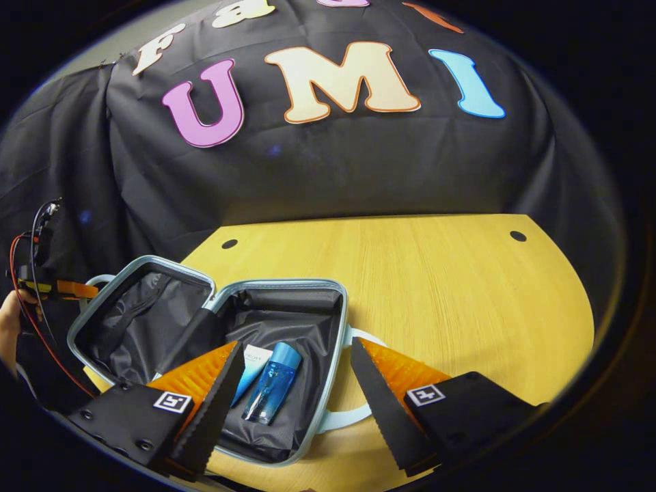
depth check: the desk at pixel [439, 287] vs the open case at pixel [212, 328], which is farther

The desk.

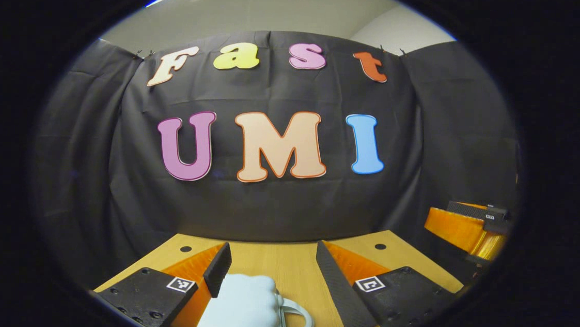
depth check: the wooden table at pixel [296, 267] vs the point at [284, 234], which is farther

The point at [284, 234].

